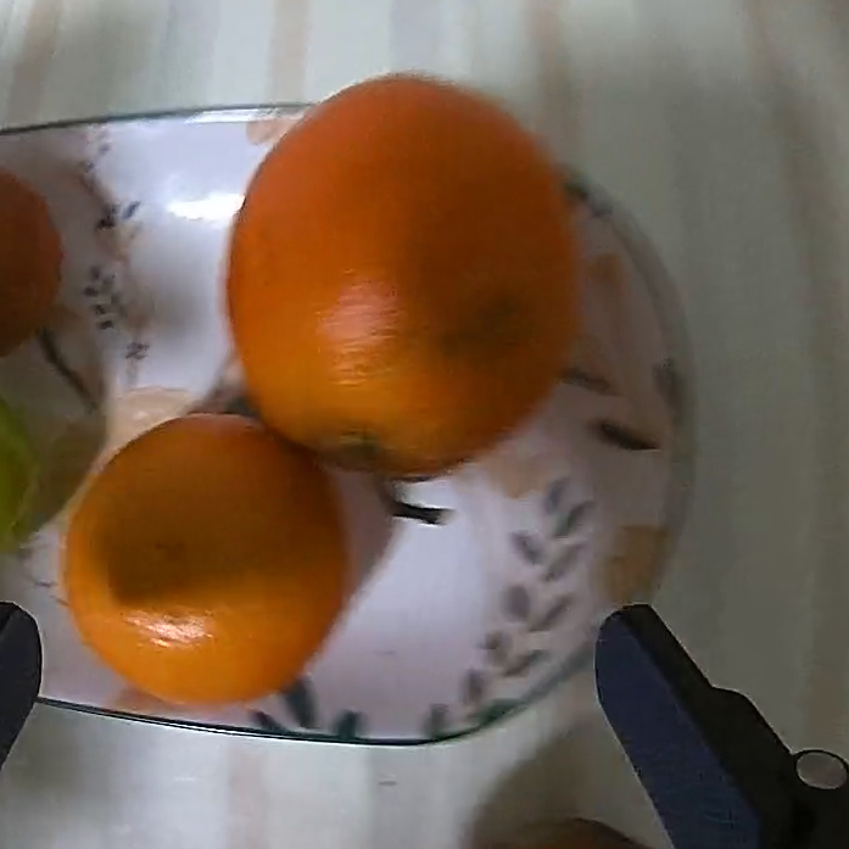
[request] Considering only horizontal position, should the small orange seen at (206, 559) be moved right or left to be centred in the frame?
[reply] right
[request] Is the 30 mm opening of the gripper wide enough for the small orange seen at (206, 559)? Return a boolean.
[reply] false
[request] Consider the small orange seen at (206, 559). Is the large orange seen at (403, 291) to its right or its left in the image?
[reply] right
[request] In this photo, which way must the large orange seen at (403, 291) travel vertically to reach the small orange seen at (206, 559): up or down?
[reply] down
